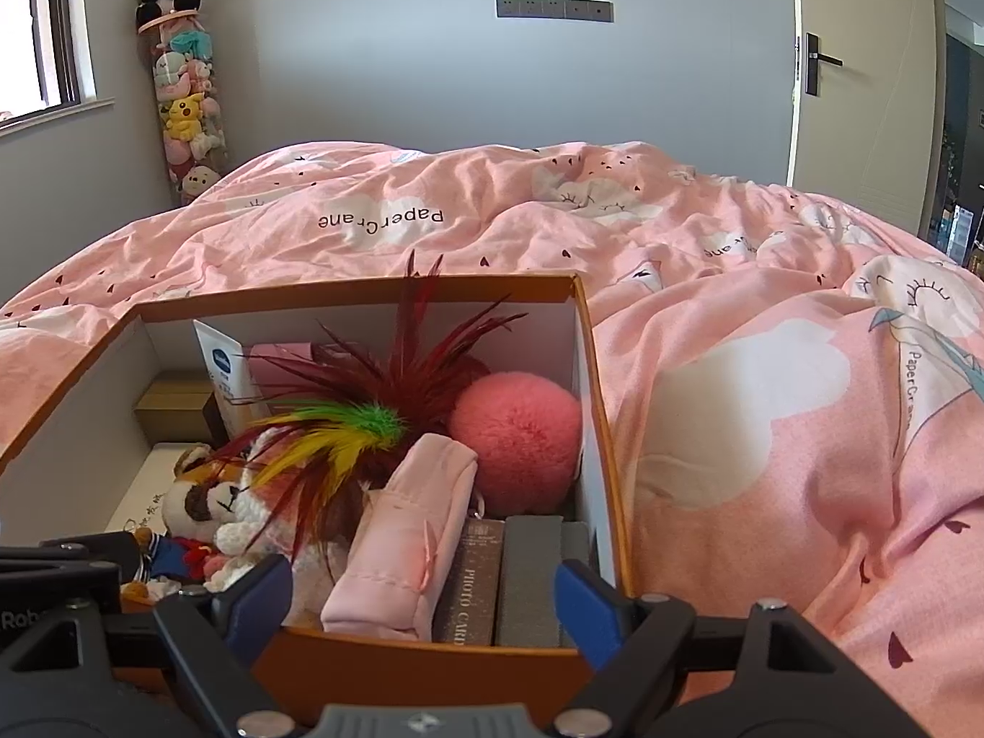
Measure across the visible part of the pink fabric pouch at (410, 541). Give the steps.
Physical size ≈ 3.8 cm
Opposite edges: (358, 526), (454, 554)
Apparent size = sqrt((454 - 358)^2 + (554 - 526)^2) = 100 px
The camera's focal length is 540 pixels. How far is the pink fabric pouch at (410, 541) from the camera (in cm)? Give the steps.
Distance = focal length * physical size / apparent size = 540 * 3.8 / 100 = 20.5 cm
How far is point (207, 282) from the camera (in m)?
0.605
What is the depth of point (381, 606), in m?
0.176
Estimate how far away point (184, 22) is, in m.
1.550
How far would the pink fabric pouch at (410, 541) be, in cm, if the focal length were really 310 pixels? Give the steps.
Distance = focal length * physical size / apparent size = 310 * 3.8 / 100 = 11.8 cm
